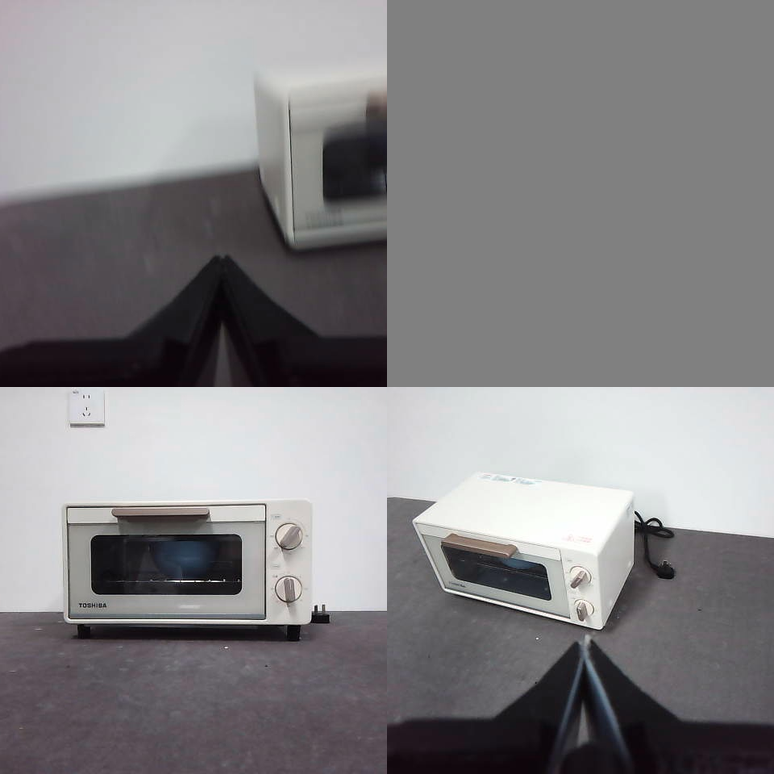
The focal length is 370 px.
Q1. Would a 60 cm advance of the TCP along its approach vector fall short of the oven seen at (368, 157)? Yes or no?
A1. no

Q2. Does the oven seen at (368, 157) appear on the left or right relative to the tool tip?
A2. right

